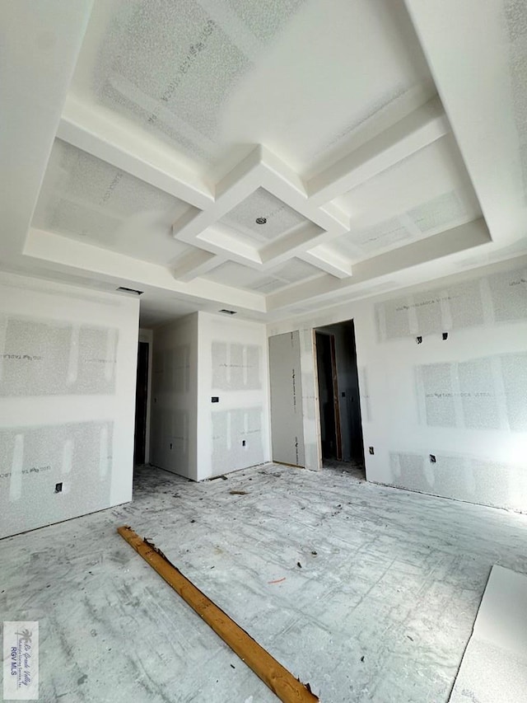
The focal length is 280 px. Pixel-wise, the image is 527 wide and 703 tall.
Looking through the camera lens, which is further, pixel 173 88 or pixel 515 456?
pixel 515 456

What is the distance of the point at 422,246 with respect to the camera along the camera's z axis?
3.17 meters

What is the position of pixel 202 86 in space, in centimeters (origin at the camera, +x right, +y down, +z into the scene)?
(-33, -143, 153)

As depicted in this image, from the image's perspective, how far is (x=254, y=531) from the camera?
269cm

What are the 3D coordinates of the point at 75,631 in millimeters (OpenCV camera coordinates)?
(-1044, 1554, 1564)

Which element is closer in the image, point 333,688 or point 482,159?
point 333,688

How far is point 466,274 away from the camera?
343 cm

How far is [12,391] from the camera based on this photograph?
9.53 feet

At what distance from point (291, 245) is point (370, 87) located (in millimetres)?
1520

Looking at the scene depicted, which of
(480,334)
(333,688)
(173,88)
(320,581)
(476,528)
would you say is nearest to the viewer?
(333,688)

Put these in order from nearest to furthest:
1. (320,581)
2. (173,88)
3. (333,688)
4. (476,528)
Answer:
(333,688), (173,88), (320,581), (476,528)

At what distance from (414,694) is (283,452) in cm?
413

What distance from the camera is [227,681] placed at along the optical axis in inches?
50.2

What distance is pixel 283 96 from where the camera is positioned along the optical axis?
1.59 metres

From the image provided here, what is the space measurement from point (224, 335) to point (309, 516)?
3.10 meters

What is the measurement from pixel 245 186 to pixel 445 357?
3.13 metres

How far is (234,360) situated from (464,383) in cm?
343

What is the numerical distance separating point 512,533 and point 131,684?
3096 millimetres

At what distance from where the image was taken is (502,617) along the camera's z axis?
1.59m

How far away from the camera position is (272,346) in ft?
18.6

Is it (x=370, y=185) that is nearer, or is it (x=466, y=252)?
(x=370, y=185)

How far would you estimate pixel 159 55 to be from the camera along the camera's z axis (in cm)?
139

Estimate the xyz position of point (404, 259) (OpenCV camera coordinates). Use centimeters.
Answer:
(166, -108, 330)
